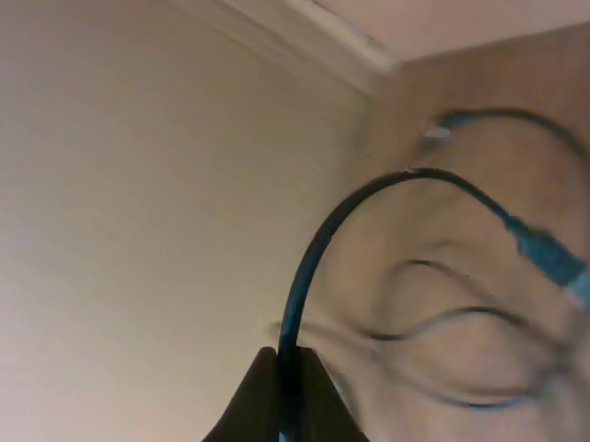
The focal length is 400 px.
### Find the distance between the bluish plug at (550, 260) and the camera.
Close to 27.3 cm.

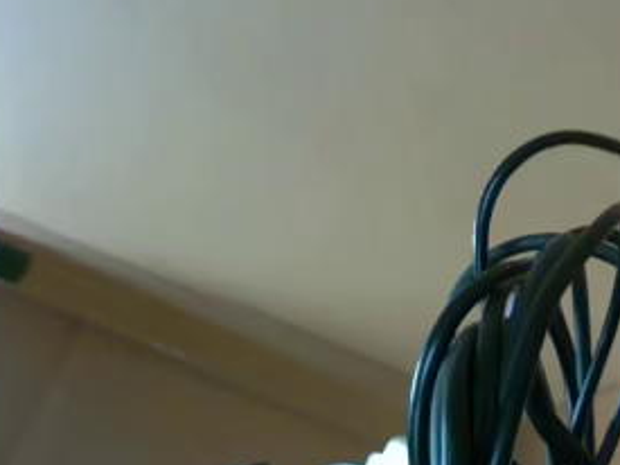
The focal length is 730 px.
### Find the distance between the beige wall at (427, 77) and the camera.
Close to 52.0 cm.

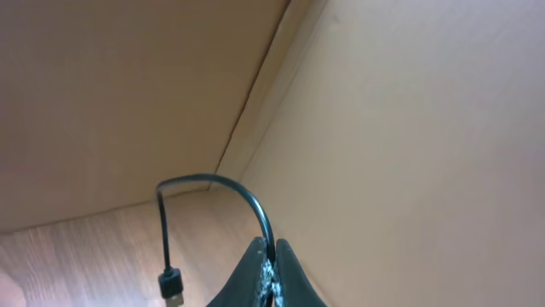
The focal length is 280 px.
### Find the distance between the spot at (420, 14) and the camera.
Close to 49.9 cm.

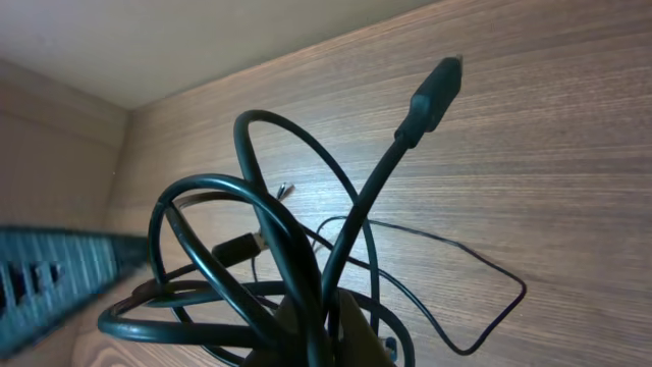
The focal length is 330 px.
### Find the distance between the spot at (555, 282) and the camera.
Close to 28.6 cm.

